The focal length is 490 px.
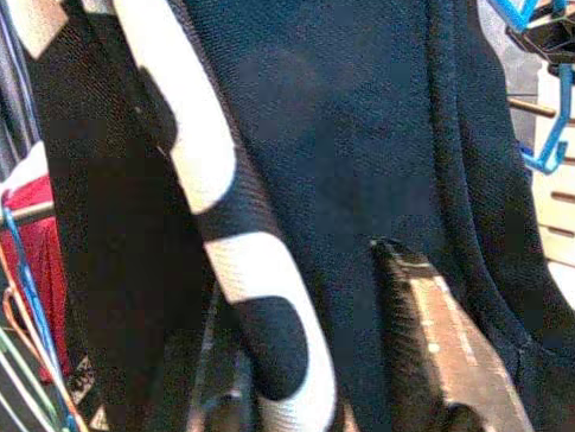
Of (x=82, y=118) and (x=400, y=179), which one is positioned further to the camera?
(x=400, y=179)

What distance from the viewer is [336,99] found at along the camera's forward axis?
0.320 feet

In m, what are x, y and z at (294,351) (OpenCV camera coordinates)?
(0.001, 0.019, 0.068)

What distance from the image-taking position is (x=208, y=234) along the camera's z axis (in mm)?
70

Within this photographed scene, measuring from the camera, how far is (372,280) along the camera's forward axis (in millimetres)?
93

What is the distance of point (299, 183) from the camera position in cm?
9.2

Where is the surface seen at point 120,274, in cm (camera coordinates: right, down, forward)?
(-3.1, 1.1, 8.8)

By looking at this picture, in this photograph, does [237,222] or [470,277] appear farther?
[470,277]

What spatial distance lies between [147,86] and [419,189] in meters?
0.081

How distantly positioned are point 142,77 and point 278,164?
0.032 metres

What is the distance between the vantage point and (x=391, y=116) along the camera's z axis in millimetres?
111

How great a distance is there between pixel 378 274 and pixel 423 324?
0.049 ft

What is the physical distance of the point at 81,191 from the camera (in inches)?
3.54

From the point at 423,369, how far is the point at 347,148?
49 millimetres

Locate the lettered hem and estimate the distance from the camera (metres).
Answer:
[289,374], 0.068 metres

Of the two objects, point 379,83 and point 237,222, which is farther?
point 379,83

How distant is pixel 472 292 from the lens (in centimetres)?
12.7

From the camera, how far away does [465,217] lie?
128 mm
